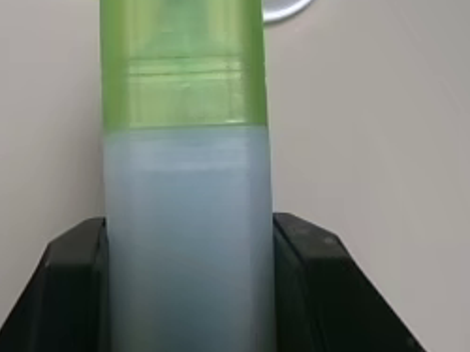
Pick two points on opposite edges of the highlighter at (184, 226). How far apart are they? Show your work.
Actual size ≈ 2.3 cm
Edge pixels: (107, 229), (270, 224)
Apparent size = sqrt((270 - 107)^2 + (229 - 224)^2) = 163 px
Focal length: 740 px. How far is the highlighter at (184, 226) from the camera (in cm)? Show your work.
Depth = focal length * actual size / apparent size = 740 * 2.3 / 163 = 10.4 cm
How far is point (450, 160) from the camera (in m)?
0.187
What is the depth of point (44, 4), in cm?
20.9
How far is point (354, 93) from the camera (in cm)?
19.5
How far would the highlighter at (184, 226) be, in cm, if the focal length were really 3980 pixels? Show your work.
Depth = focal length * actual size / apparent size = 3980 * 2.3 / 163 = 56.2 cm
